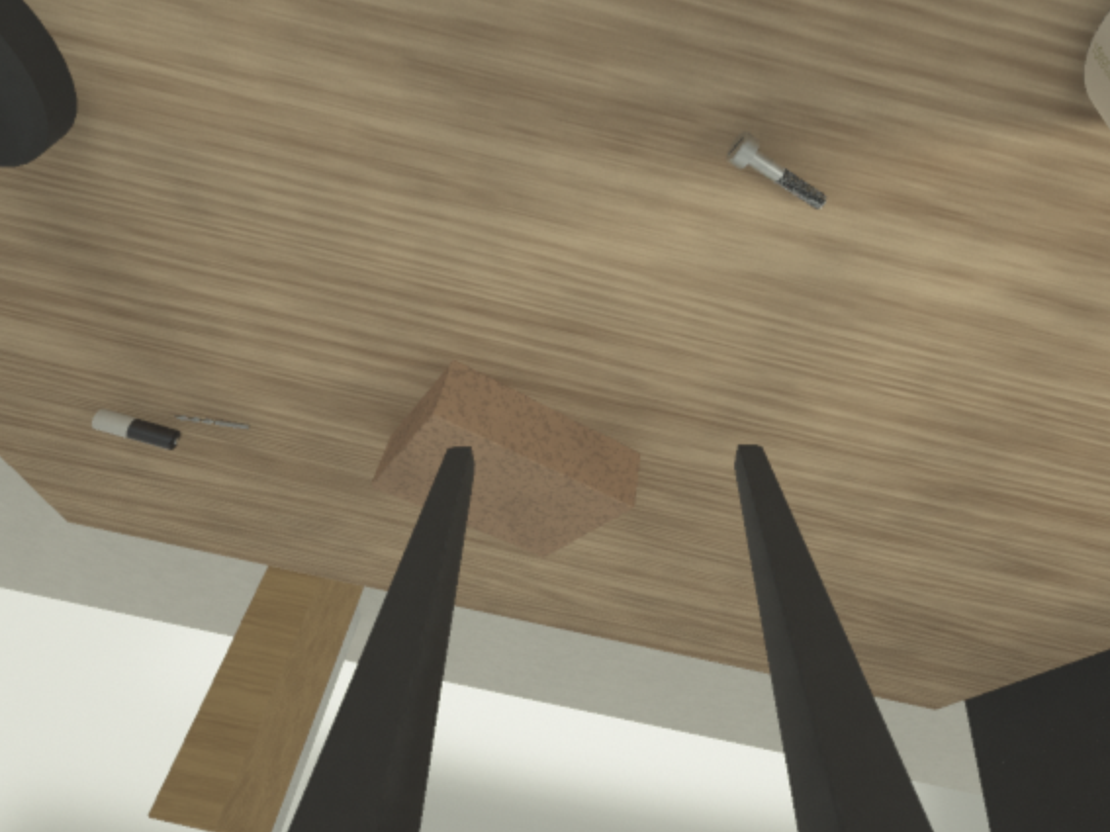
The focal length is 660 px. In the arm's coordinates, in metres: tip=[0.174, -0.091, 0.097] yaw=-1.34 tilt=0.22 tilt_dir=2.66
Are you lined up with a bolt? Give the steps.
Bolt: pixel (772, 169)
Going straight down, the gripper lands at: (649, 169)
Gap right in the picture ≈ 0.042 m
Gap up in the picture ≈ 0.009 m
Picture right, in the arm's axes = (cos(yaw), sin(yaw)) = (cos(-1.34), sin(-1.34)) = (0.229, -0.973)
Picture up, in the arm's axes = (-sin(yaw), cos(yaw)) = (0.973, 0.229)
Move = gap right × picture right + gap up × picture up = 0.042 × (0.229, -0.973) + 0.009 × (0.973, 0.229) = (0.018, -0.039) m
New position = tip + move = (0.174, -0.091) + (0.018, -0.039) = (0.192, -0.130) m
Length of the move = √(0.018² + (-0.039)²) = 0.043 m
Lined up (within 0.02 m)? 0.043 ≥ 0.02, so no
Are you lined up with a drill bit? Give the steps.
Drill bit: pixel (216, 421)
Going straight down, the gripper lands at: (649, 169)
Gap right in the picture ≈ -0.273 m
Gap up in the picture ≈ -0.206 m
Picture right, in the arm's axes = (cos(yaw), sin(yaw)) = (cos(-1.34), sin(-1.34)) = (0.229, -0.973)
Picture up, in the arm's axes = (-sin(yaw), cos(yaw)) = (0.973, 0.229)
Move = gap right × picture right + gap up × picture up = -0.273 × (0.229, -0.973) + (-0.206) × (0.973, 0.229) = (-0.263, 0.218) m
New position = tip + move = (0.174, -0.091) + (-0.263, 0.218) = (-0.089, 0.127) m
Length of the move = √((-0.263)² + 0.218²) = 0.342 m
Lined up (within 0.02 m)? 0.342 ≥ 0.02, so no
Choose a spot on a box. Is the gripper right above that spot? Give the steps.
Box: pixel (519, 462)
Going straight down, the gripper lands at: (649, 169)
Gap right in the picture ≈ -0.057 m
Gap up in the picture ≈ -0.155 m
Picture right, in the arm's axes = (cos(yaw), sin(yaw)) = (cos(-1.34), sin(-1.34)) = (0.229, -0.973)
Picture up, in the arm's axes = (-sin(yaw), cos(yaw)) = (0.973, 0.229)
Move = gap right × picture right + gap up × picture up = -0.057 × (0.229, -0.973) + (-0.155) × (0.973, 0.229) = (-0.164, 0.020) m
New position = tip + move = (0.174, -0.091) + (-0.164, 0.020) = (0.010, -0.071) m
Length of the move = √((-0.164)² + 0.020²) = 0.165 m
Lined up (within 0.02 m)? 0.165 ≥ 0.02, so no
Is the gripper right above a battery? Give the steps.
Battery: pixel (136, 429)
Going straight down, the gripper lands at: (649, 169)
Gap right in the picture ≈ -0.331 m
Gap up in the picture ≈ -0.215 m
Picture right, in the arm's axes = (cos(yaw), sin(yaw)) = (cos(-1.34), sin(-1.34)) = (0.229, -0.973)
Picture up, in the arm's axes = (-sin(yaw), cos(yaw)) = (0.973, 0.229)
Move = gap right × picture right + gap up × picture up = -0.331 × (0.229, -0.973) + (-0.215) × (0.973, 0.229) = (-0.285, 0.273) m
New position = tip + move = (0.174, -0.091) + (-0.285, 0.273) = (-0.111, 0.182) m
Length of the move = √((-0.285)² + 0.273²) = 0.395 m
Lined up (within 0.02 m)? 0.395 ≥ 0.02, so no
